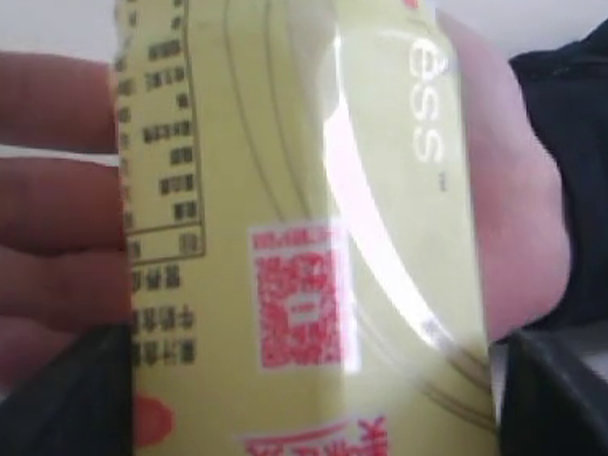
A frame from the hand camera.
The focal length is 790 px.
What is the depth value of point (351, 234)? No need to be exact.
10 centimeters
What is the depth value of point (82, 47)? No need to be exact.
27 centimeters
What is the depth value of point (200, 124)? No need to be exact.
10 centimeters
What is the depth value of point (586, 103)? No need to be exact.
23 centimeters
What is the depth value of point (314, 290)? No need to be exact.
10 centimeters
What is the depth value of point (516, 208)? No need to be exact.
19 centimeters
